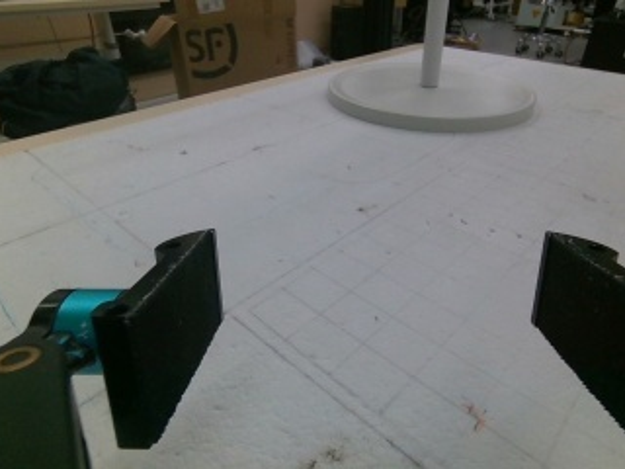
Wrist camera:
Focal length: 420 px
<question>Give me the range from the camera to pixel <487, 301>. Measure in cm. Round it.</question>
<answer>Approximately 18 cm.</answer>
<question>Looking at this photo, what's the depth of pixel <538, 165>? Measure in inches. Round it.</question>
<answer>Looks like 12 in.</answer>
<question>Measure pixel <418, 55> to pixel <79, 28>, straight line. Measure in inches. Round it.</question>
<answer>Straight line: 70 in.</answer>
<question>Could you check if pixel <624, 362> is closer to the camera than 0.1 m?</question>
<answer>Yes.</answer>
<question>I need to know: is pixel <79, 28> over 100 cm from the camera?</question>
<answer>Yes.</answer>
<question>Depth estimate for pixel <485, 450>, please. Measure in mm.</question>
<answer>I'd estimate 126 mm.</answer>
